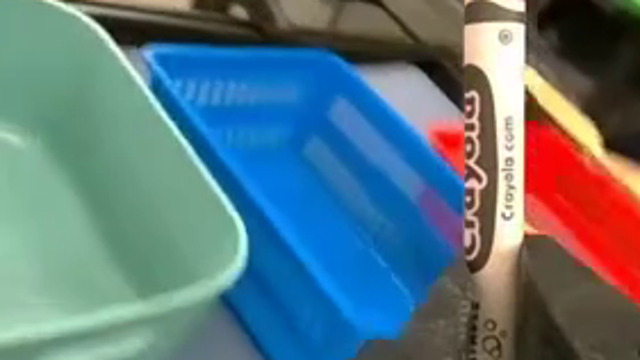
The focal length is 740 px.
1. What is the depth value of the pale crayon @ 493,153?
3.9 inches
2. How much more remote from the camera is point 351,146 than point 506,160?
10.4 inches
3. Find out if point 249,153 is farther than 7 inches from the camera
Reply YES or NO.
YES
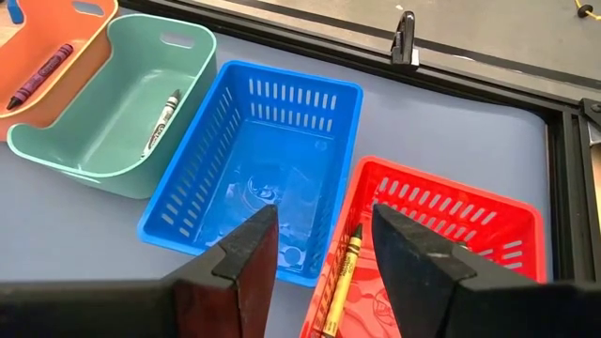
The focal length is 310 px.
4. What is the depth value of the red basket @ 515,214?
7.4 inches
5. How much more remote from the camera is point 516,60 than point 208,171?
53.5 inches
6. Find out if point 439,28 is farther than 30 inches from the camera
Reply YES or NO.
YES
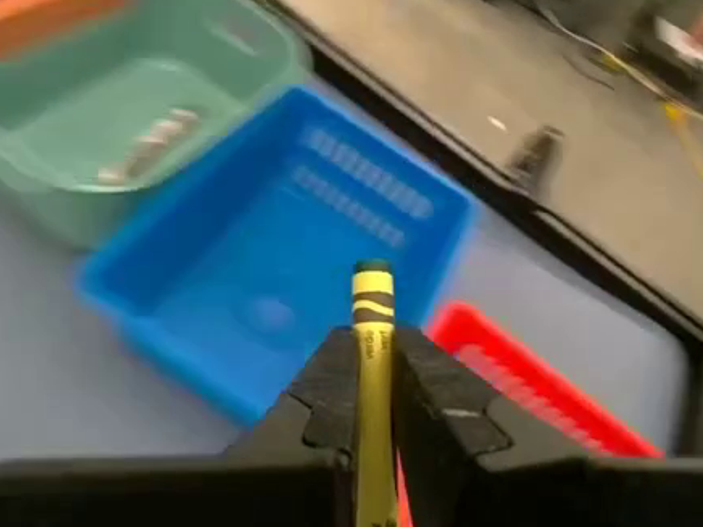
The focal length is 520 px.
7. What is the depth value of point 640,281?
13.8 inches
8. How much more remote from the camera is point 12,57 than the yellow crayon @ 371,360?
5.2 inches
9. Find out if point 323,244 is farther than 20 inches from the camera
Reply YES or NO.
NO
